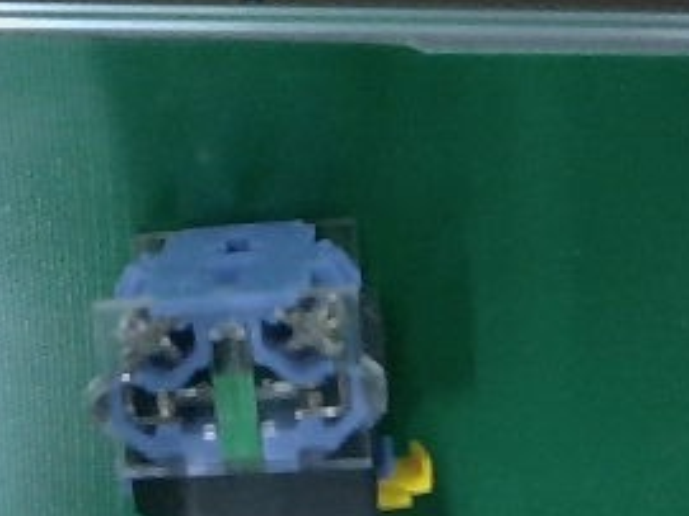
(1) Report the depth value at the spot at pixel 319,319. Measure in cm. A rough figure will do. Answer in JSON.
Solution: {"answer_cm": 16}
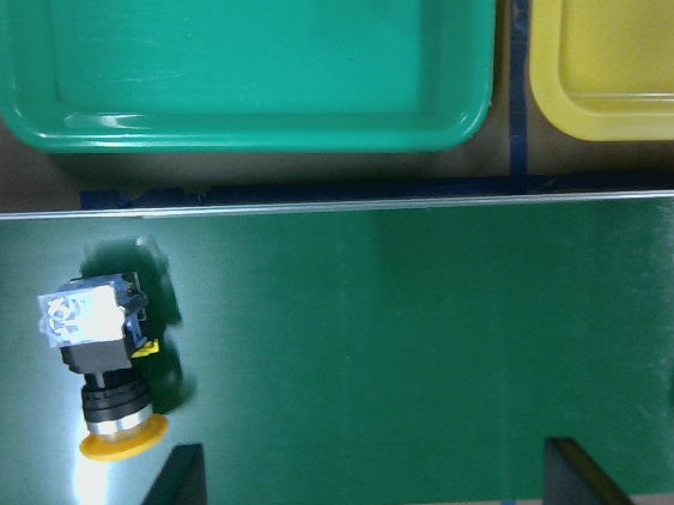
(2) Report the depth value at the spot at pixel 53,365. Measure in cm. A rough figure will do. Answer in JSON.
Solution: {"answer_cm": 25}
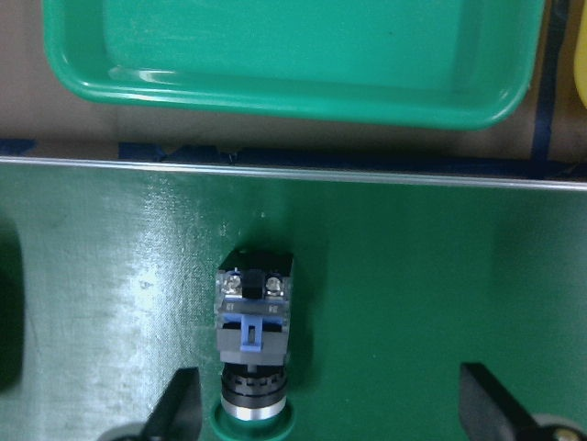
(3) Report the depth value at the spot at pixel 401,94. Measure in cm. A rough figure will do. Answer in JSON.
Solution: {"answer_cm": 23}
